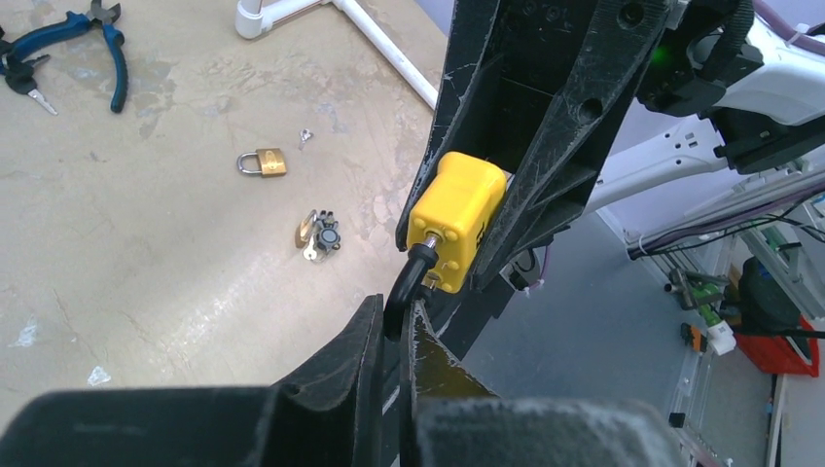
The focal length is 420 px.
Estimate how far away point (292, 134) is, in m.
0.58
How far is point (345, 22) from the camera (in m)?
0.70
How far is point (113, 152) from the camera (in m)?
0.46
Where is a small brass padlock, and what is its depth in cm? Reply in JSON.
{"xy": [270, 156], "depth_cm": 54.3}
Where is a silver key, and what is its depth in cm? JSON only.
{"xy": [35, 94], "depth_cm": 44.3}
